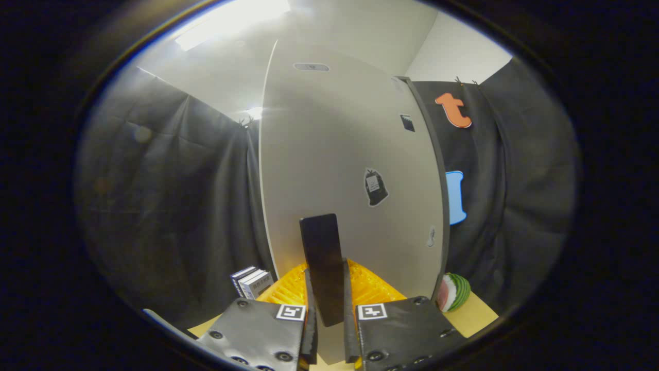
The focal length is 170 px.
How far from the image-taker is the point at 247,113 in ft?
3.794

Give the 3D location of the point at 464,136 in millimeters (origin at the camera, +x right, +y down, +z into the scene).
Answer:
(728, -354, 680)

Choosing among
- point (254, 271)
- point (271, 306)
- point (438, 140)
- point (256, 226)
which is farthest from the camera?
point (256, 226)

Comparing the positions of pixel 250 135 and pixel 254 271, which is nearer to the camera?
pixel 254 271

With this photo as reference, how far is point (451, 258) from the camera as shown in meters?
0.740

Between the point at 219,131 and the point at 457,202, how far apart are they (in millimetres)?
1458

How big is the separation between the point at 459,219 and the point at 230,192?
4.266 ft

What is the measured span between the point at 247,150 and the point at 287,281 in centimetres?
120.1

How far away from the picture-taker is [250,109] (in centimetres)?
114.3

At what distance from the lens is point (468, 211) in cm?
70.2

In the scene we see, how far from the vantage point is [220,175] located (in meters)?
0.805

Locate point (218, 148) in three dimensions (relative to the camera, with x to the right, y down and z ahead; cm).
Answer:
(-68.7, -30.1, 80.4)

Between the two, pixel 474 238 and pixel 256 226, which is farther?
pixel 256 226

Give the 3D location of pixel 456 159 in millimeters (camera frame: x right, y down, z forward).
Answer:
(654, -200, 713)

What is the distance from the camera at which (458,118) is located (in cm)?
67.9

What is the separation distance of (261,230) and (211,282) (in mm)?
497

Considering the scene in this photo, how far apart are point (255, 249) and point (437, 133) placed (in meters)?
1.324

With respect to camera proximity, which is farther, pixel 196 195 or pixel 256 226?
pixel 256 226

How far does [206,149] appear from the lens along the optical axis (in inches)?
28.08

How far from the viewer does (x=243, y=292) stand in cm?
51.4

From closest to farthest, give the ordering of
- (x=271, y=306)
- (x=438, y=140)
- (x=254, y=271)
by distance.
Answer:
(x=271, y=306) < (x=254, y=271) < (x=438, y=140)

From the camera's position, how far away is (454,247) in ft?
2.413

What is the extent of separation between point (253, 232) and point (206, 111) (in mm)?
937
